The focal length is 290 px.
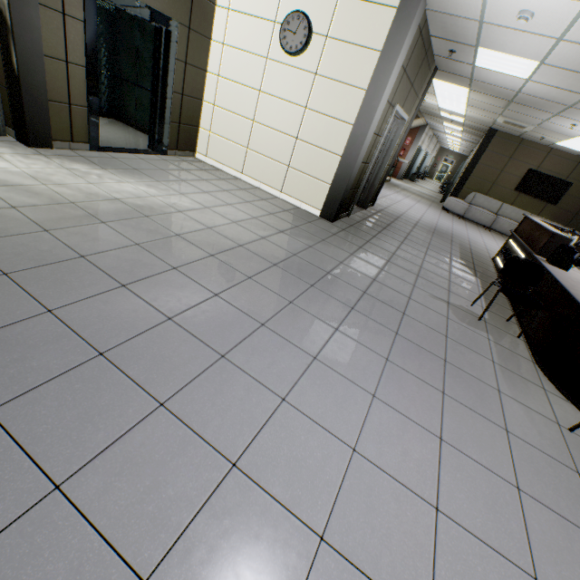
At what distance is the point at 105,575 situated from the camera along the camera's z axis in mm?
1000

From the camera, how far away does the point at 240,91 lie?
5535 millimetres

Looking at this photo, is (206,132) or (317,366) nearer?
(317,366)

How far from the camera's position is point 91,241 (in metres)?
2.60

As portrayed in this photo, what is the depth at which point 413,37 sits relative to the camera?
440 cm

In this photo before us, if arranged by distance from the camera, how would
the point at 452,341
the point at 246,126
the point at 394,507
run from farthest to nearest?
the point at 246,126 → the point at 452,341 → the point at 394,507

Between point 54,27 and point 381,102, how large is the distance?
14.7 ft

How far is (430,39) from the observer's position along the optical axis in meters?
5.15

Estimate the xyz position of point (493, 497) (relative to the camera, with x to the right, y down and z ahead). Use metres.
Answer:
(1.21, 1.23, 1.72)

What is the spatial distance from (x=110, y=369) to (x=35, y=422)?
385mm

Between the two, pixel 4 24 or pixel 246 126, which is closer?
pixel 4 24

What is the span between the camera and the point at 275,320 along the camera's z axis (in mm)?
2484

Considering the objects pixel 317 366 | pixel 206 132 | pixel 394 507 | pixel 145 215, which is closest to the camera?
pixel 394 507

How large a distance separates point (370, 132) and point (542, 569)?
521 cm

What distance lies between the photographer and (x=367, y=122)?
4.69 metres

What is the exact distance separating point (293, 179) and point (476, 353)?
4.25 metres

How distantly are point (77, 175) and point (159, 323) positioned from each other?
2.97 meters

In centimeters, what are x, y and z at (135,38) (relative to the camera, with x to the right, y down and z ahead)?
(-324, -527, 608)

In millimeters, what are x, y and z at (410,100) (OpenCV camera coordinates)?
(2509, -3966, 6059)

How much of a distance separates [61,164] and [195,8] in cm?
360

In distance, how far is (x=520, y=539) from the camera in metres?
1.56

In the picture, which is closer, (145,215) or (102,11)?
(145,215)

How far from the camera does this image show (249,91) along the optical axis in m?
5.45
